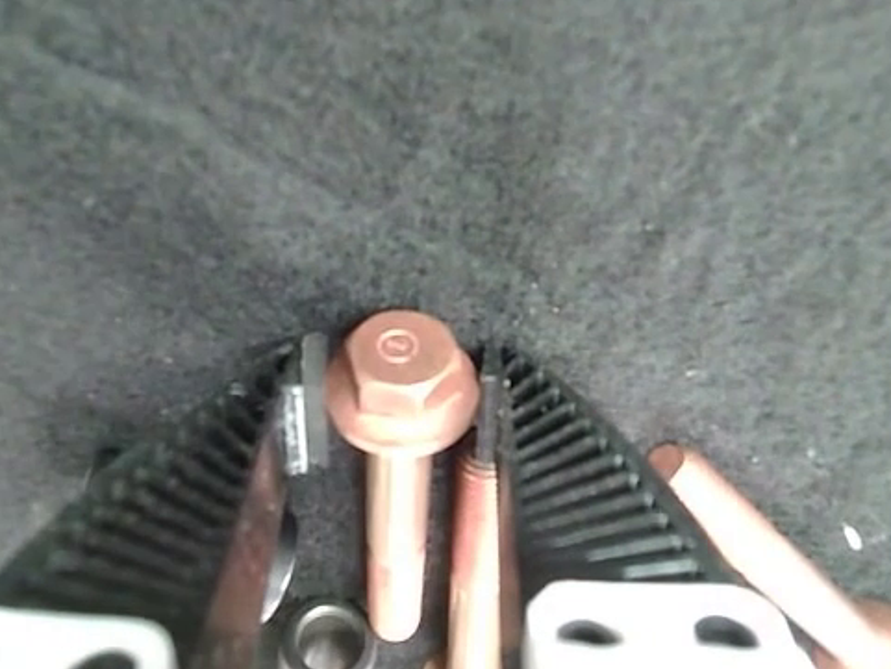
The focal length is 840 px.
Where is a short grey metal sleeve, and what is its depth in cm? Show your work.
Location: (326, 649)
Edges: (280, 653), (375, 653)
Size in pixels = 375 - 280 = 95 px
Actual size: about 1.7 cm
Depth = focal length * actual size / size in pixels = 840 * 1.7 / 95 = 15.0 cm
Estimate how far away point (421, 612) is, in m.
0.16
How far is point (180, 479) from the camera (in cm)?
9.7
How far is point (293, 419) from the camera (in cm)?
11.7
